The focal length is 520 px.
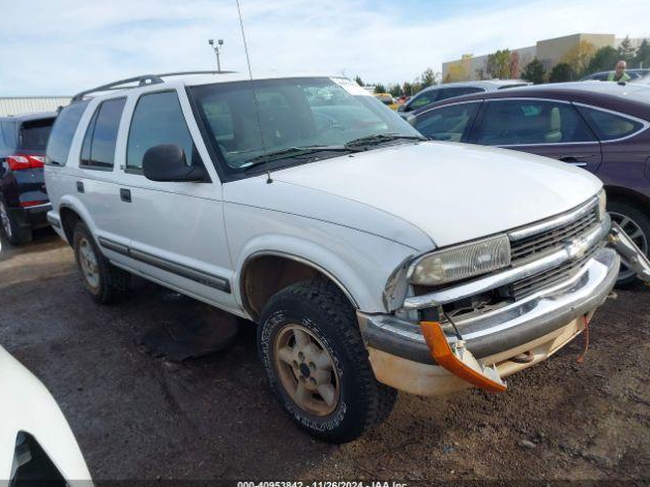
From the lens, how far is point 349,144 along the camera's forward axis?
3345mm

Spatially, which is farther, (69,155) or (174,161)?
(69,155)

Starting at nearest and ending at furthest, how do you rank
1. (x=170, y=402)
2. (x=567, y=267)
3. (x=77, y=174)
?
(x=567, y=267)
(x=170, y=402)
(x=77, y=174)

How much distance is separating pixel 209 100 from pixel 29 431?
7.66 feet

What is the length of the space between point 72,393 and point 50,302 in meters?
2.05

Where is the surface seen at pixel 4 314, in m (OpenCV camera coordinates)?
(-3.01, 0.67, 4.90)

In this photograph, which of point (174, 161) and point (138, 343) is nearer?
point (174, 161)

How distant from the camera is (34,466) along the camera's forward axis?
1.48 meters

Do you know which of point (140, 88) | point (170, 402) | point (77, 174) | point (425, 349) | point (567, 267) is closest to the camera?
point (425, 349)

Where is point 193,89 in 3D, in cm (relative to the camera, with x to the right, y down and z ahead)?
(-85, -100, 337)

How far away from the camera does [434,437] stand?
2.75 meters

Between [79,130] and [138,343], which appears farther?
[79,130]

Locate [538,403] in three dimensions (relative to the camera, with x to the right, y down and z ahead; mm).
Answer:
(1209, 908, 2942)

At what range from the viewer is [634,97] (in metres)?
4.27

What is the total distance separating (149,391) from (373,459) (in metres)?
1.59

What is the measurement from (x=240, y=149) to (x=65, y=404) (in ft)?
6.42

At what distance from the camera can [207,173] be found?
3.09 meters

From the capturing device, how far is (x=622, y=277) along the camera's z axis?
424 centimetres

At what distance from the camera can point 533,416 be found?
284 cm

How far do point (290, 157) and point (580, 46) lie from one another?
149 ft

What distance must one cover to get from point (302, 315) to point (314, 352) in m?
0.24

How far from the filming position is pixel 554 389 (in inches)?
120

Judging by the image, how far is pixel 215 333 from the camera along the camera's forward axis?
4.01 metres
